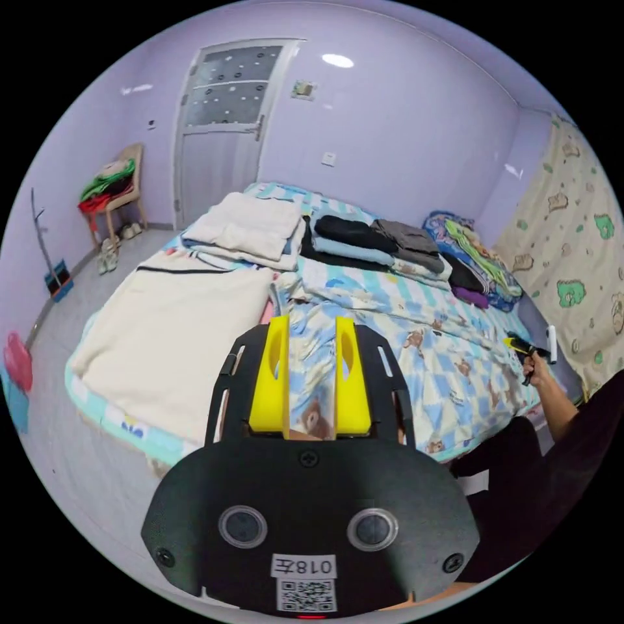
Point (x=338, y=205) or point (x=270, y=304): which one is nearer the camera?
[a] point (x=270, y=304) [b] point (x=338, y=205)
[a]
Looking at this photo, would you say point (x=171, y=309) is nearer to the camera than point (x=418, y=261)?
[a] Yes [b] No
[a]
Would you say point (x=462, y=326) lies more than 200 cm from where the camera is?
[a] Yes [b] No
[b]
